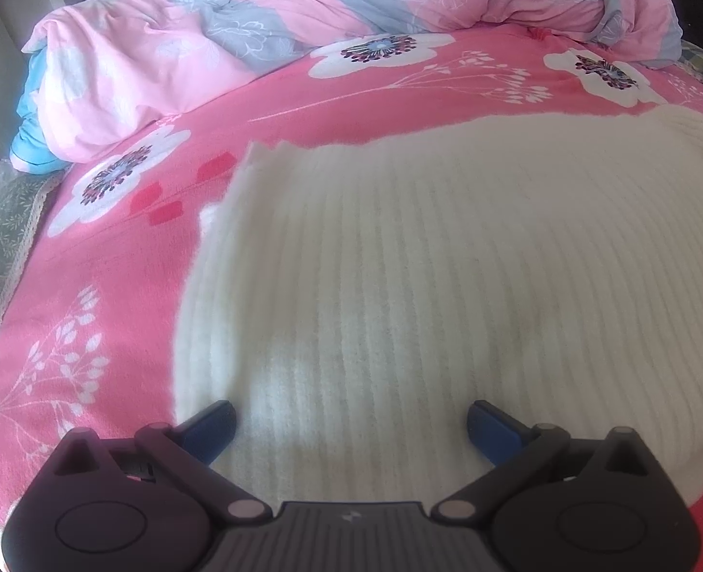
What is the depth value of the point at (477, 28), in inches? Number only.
21.4
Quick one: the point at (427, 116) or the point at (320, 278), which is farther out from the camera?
point at (427, 116)
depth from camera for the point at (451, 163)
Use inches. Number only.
8.3
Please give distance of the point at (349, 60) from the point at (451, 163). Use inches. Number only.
17.0
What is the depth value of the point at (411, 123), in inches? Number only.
13.7
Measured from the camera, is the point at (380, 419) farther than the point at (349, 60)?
No
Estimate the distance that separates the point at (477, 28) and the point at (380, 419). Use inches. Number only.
29.3
